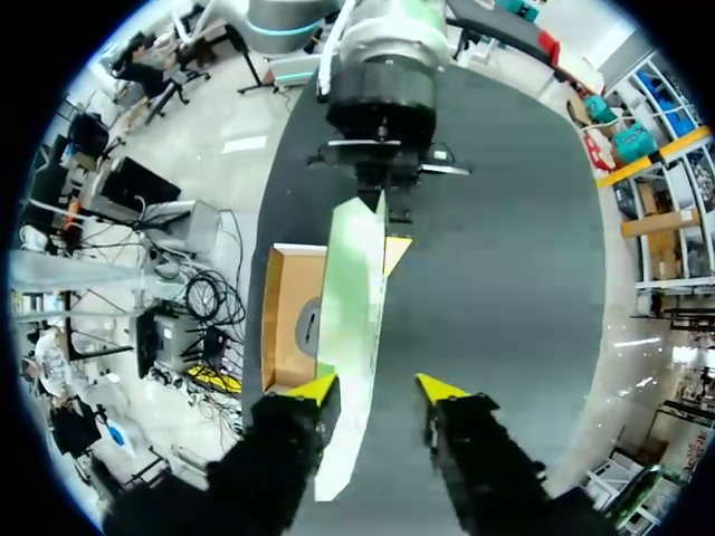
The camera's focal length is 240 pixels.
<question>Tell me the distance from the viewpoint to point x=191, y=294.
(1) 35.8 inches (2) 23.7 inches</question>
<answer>1</answer>
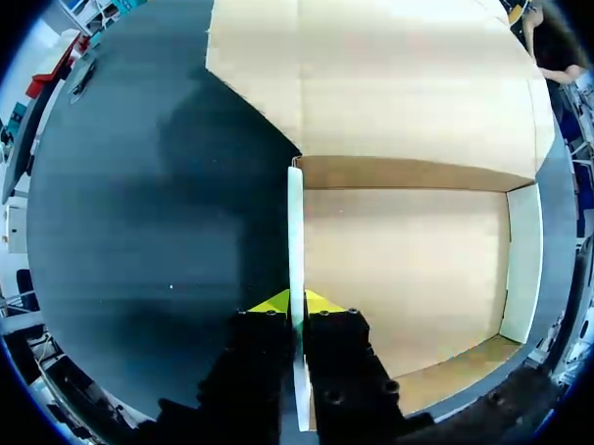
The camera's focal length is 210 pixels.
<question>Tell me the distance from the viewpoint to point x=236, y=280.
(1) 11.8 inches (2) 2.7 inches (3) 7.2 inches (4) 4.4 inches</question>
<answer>4</answer>
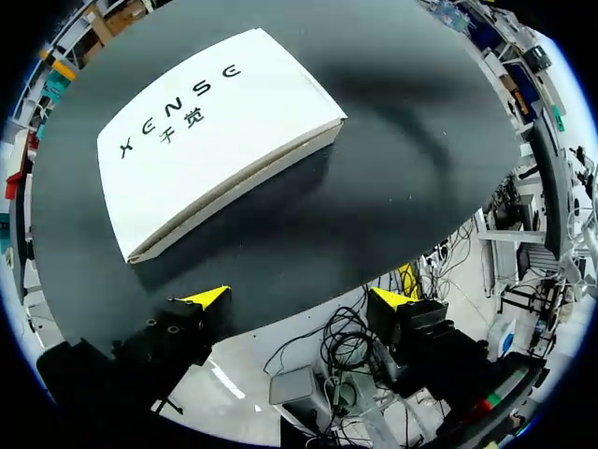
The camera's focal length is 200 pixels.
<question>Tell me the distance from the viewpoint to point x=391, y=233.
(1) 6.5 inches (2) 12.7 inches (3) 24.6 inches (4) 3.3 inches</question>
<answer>1</answer>
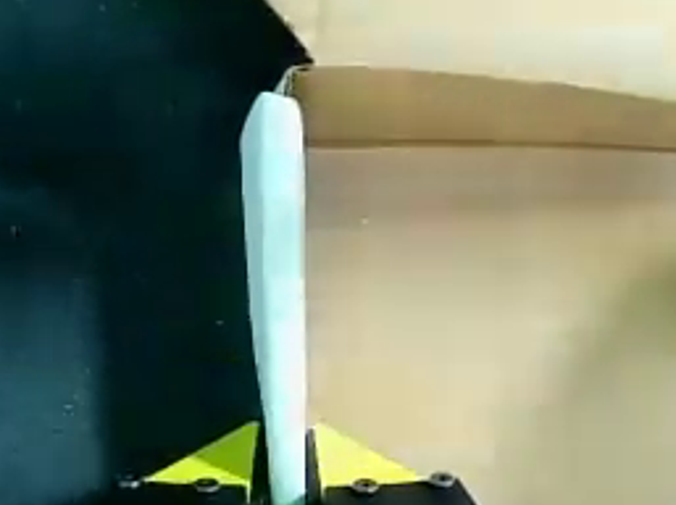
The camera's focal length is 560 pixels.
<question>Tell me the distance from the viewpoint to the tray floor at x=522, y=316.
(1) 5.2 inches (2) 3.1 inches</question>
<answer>1</answer>
